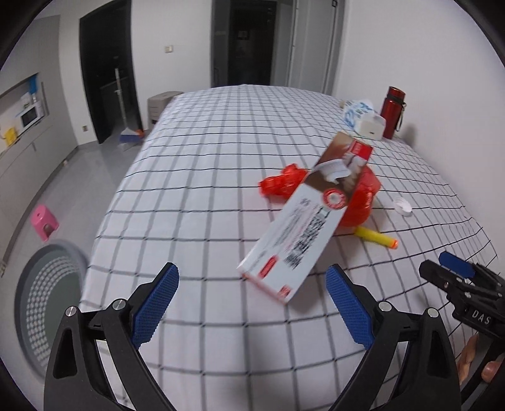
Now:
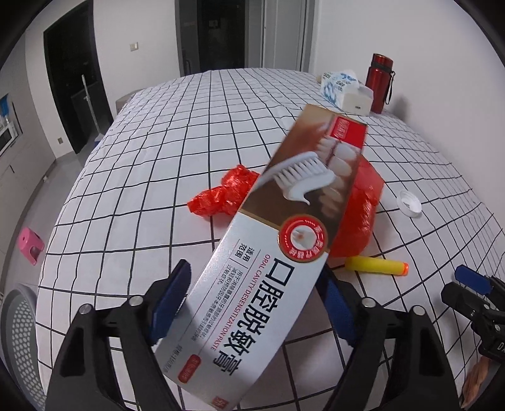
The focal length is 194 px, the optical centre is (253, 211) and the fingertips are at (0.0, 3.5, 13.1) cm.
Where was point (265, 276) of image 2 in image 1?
[316, 213]
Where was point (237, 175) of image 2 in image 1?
[293, 169]
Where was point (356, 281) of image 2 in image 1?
[361, 244]
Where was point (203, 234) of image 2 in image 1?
[264, 205]
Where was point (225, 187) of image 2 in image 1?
[284, 175]
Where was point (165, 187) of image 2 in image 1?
[229, 174]
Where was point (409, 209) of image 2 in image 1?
[402, 209]
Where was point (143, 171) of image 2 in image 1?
[208, 161]
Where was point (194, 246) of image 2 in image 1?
[257, 212]
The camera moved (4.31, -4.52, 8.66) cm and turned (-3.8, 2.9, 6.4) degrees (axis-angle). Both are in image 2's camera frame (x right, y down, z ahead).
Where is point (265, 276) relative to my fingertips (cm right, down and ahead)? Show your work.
In image 1: (316, 213)
Lens distortion: small
Corrected for the turn = (316, 213) rotated by (3.8, -2.9, -6.4) degrees = (305, 194)
Parallax in y = 194 - 276 = -82 px
Pixels from centre = 194 - 211 = -17 px
Depth = (focal length * move down - pixels from centre * move ahead) / parallax = (194 * (-4.52) - (-17) * 8.66) / (-82) = (-876.88 - (-147.22)) / (-82) = -729.66 / (-82) = 8.9 cm
Right of the camera = (x - centre x) * depth / focal length = (265 - 253) * 8.9 / 194 = 0.6 cm
Down from the camera = (y - centre y) * depth / focal length = (276 - 211) * 8.9 / 194 = 3.0 cm
Offset = (right, down, depth) - fingertips = (0.6, 3.0, 8.9) - (0.0, 3.5, 13.1) = (0.6, -0.5, -4.2) cm
Between the fingers? maybe
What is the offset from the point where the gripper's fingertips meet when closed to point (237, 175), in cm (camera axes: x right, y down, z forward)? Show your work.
In image 1: (293, 169)
Lens distortion: small
Corrected for the turn = (293, 169) rotated by (3.8, -2.9, -6.4) degrees = (278, 152)
Parallax in x = 278 - 237 = 41 px
Pixels from centre = 278 - 253 = 25 px
Depth = (focal length * move right - pixels from centre * move ahead) / parallax = (194 * 4.31 - 25 * 8.66) / 41 = (836.14 - 216.5) / 41 = 619.64 / 41 = 15.1 cm
Right of the camera = (x - centre x) * depth / focal length = (237 - 253) * 15.1 / 194 = -1.2 cm
Down from the camera = (y - centre y) * depth / focal length = (175 - 211) * 15.1 / 194 = -2.8 cm
Offset = (right, down, depth) - fingertips = (-1.2, -2.8, 15.1) - (0.0, 3.5, 13.1) = (-1.2, -6.3, 2.0) cm
Between the fingers? no
